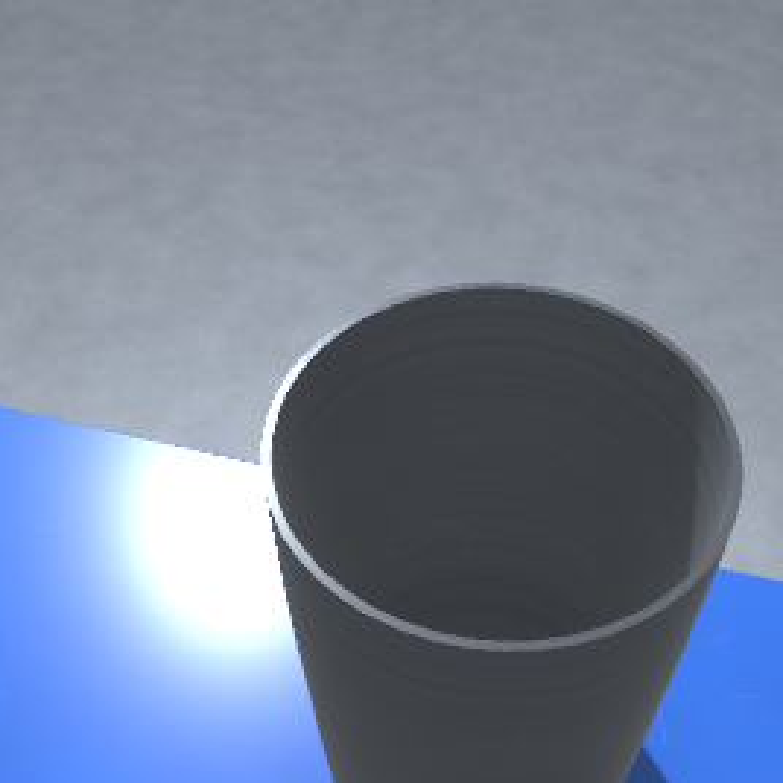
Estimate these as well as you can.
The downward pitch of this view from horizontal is 47 deg.
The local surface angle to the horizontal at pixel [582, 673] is 90 deg.
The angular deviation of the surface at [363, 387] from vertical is 1 deg.
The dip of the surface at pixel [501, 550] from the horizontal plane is 88 deg.
